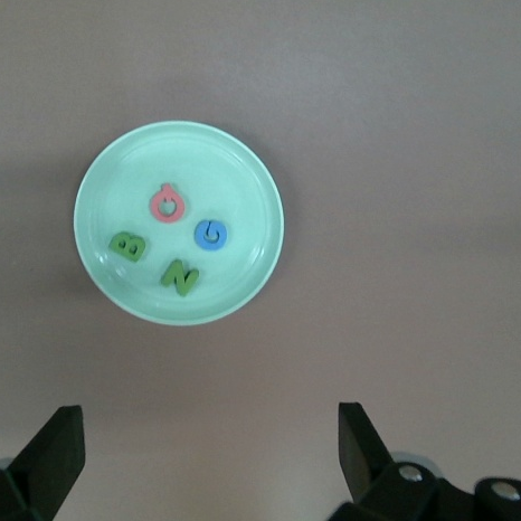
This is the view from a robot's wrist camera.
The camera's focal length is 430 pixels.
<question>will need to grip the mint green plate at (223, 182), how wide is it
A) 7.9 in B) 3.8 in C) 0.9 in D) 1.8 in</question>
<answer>A) 7.9 in</answer>
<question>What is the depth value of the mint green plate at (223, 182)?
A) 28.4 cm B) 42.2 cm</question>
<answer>B) 42.2 cm</answer>
